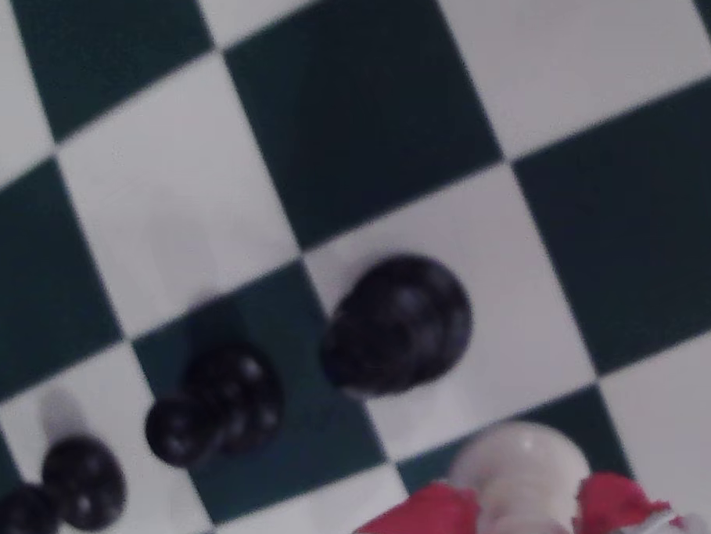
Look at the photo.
far object the surface at (x=405, y=348) vs the surface at (x=556, y=408):
surface at (x=556, y=408)
3D distance between the surface at (x=556, y=408) and the surface at (x=459, y=333) (millimetres):
20
the surface at (x=459, y=333) distance from viewpoint (millimetres):
150
